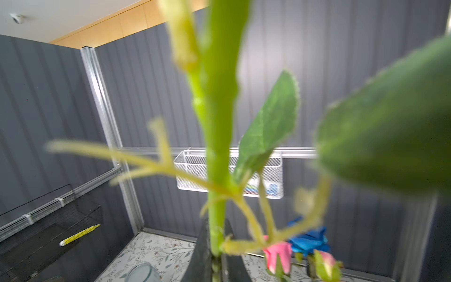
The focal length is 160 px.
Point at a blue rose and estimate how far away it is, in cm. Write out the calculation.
Pixel: (310, 241)
Edges: (291, 246), (326, 239)
Size in the image = sqrt((326 - 291)^2 + (246 - 239)^2) = 36 px
Physical size ≈ 5.6 cm
Distance = focal length * physical size / size in the image = 160 * 5.6 / 36 = 24.9 cm
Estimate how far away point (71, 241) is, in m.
0.534
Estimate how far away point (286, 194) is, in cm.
62.2
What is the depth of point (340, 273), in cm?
20.2
